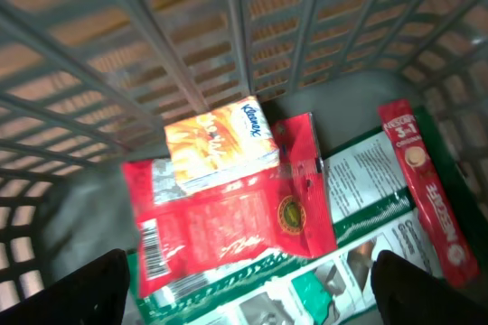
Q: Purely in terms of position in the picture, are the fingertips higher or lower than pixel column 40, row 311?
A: higher
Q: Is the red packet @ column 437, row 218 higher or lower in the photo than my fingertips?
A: higher
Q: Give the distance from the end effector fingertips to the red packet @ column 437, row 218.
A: 21.4 centimeters
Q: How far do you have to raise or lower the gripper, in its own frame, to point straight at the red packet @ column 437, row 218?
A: down by 7.4 centimeters
